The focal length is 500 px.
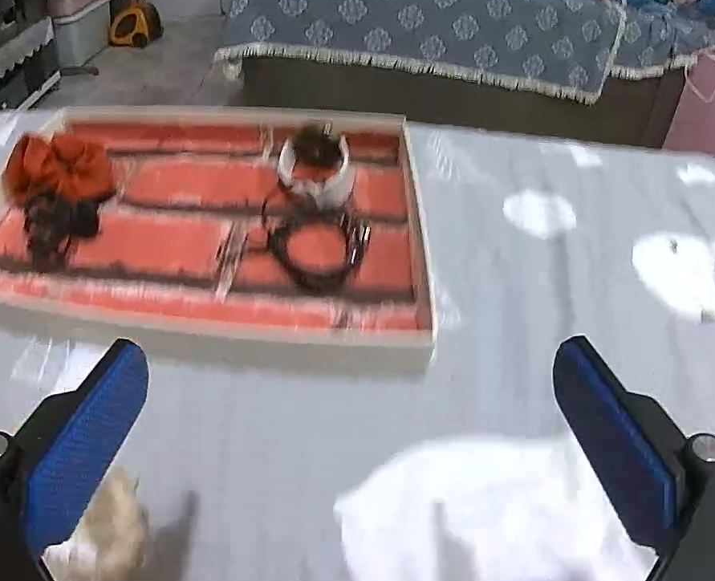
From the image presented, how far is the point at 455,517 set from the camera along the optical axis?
8.38 inches

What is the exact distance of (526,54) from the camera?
4.695ft

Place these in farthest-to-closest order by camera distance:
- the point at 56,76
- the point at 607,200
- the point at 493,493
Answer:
the point at 56,76, the point at 607,200, the point at 493,493

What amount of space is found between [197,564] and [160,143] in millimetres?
367

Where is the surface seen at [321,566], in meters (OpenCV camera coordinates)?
(-0.015, 0.123, 0.195)

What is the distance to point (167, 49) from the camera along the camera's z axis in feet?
8.56

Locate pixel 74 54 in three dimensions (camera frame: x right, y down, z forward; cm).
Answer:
(-164.5, -129.4, 227.6)

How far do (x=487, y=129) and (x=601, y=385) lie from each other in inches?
67.52

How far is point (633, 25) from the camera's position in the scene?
134.6cm

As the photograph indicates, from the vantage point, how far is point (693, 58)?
1.39 m

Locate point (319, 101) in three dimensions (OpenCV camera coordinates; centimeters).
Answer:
(-12.4, -62.0, 155.2)

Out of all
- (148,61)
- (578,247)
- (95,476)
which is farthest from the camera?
(148,61)

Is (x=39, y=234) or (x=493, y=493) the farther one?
(x=39, y=234)

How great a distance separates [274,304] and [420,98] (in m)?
1.43

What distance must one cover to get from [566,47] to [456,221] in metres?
1.43

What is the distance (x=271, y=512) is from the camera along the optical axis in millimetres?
212

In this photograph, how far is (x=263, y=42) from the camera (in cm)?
136.0

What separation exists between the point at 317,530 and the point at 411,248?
0.20 m

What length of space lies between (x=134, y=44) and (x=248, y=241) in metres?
3.06

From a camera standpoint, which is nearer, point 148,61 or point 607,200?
point 607,200

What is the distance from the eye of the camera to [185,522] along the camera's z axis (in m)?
0.20

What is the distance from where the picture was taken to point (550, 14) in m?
1.33

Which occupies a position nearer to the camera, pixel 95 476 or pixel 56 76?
pixel 95 476
